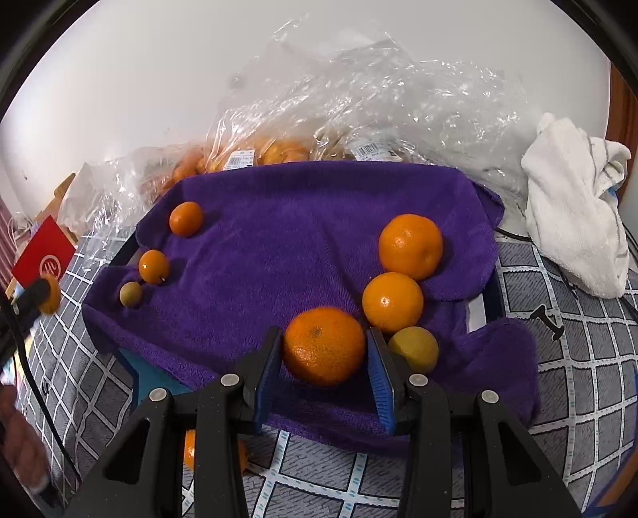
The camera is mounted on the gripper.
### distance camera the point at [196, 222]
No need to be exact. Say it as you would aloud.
twenty-three centimetres

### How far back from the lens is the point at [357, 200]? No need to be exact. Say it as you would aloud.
twenty-two centimetres

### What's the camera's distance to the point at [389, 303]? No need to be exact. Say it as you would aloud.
twelve centimetres

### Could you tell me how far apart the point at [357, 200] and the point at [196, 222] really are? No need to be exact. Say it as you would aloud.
sixteen centimetres

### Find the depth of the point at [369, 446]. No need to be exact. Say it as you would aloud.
nine centimetres

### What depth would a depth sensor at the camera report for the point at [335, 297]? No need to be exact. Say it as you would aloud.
sixteen centimetres

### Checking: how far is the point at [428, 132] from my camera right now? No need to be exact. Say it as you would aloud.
twenty-four centimetres

